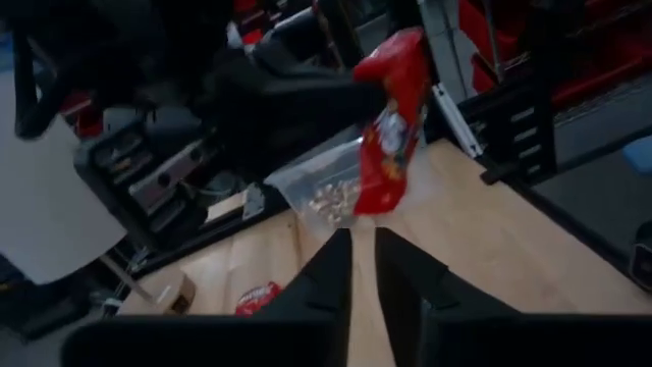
[request] Give me the range from the camera to point <137, 291>. Give it in centimeters. No need to be exact. Format: JSON
[reply] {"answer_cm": 56}
[request] Give me the range from the camera to point <555, 254>. Give it in centimeters. No need to be exact. Format: JSON
[reply] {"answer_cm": 36}
[request] Give me the range from the camera to the packet seen at <388, 133>. Give it in centimeters. No need to be exact. Format: JSON
[reply] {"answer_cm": 15}
[request] Give me the range from the camera to point <246, 176>. Give it in centimeters. No need to be exact. Format: JSON
[reply] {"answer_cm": 18}
[request] Give me the range from the camera to point <84, 248>. Give it in centimeters. No need to be exact. Format: JSON
[reply] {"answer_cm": 45}
[request] Give me the range from the camera to point <71, 65>. Give it in centimeters. No need to be exact. Format: JSON
[reply] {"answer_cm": 19}
[request] From the camera, how far is point <107, 239> in centimeters? No need to be exact. Format: JSON
[reply] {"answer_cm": 46}
